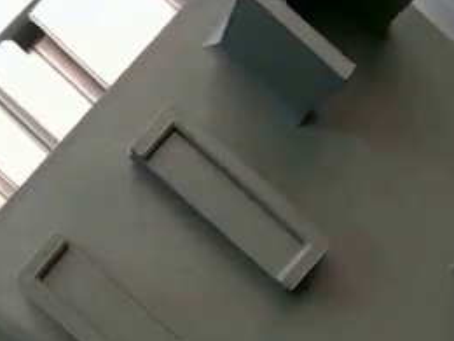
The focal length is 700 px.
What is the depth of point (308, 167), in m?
0.198
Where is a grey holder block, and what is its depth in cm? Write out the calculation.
Location: (191, 163)
Opposite edges: (151, 128), (312, 267)
Apparent size = sqrt((312 - 151)^2 + (267 - 128)^2) = 213 px
Real size ≈ 5.7 cm
Distance = focal length * real size / apparent size = 700 * 5.7 / 213 = 18.7 cm
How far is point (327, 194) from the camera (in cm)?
19.8
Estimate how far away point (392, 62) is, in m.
0.198
